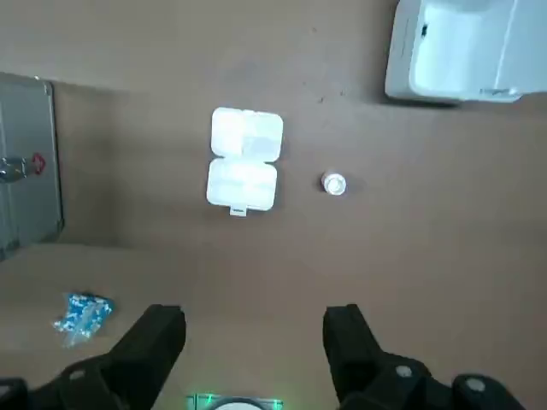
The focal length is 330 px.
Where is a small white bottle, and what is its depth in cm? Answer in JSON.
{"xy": [334, 184], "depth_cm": 50.6}
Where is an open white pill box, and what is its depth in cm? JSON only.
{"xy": [243, 160], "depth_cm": 53.1}
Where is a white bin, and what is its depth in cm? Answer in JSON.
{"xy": [453, 50], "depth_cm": 49.7}
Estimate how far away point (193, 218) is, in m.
0.572
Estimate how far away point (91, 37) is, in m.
0.497
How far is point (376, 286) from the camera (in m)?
0.604
